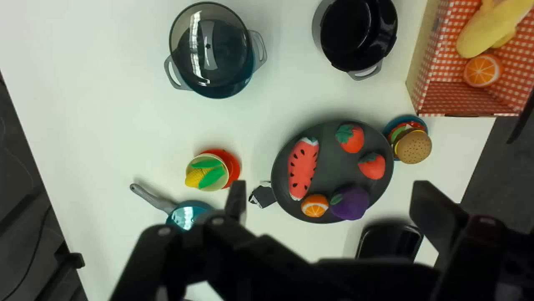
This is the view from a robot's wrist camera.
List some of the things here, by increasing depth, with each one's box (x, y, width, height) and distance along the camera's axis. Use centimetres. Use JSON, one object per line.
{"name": "blue pot with lid", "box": [164, 2, 103, 97], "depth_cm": 42.0}
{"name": "yellow toy banana", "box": [456, 0, 78, 58], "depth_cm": 46.4}
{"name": "black pot", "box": [312, 0, 86, 80], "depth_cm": 51.4}
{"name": "toy orange half", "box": [463, 54, 40, 33], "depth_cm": 52.0}
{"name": "red checkered box", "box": [406, 0, 128, 116], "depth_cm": 55.1}
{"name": "toy watermelon slice", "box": [288, 137, 31, 64], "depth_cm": 56.7}
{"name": "yellow toy corn", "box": [185, 167, 29, 21], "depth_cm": 56.9}
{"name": "purple toy eggplant", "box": [330, 186, 40, 34], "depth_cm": 60.5}
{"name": "toy orange half", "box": [201, 149, 39, 40], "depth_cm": 60.7}
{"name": "toy orange half", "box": [301, 194, 28, 23], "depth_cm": 62.4}
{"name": "black round plate", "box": [271, 120, 122, 104], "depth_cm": 63.2}

